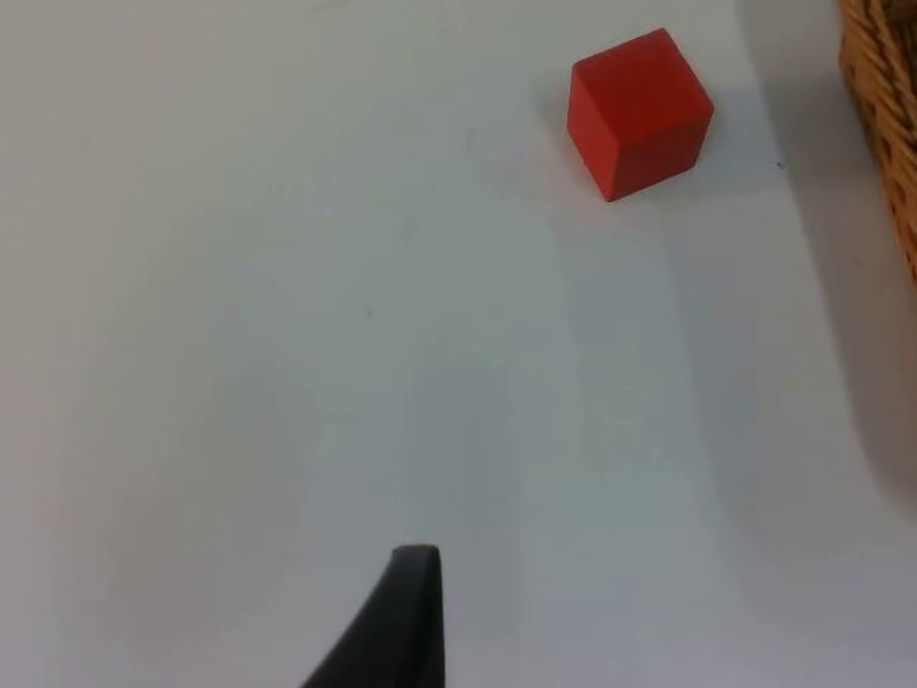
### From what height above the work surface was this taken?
about 375mm

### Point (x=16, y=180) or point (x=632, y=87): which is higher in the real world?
point (x=632, y=87)

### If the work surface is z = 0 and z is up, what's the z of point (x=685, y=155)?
about 17mm

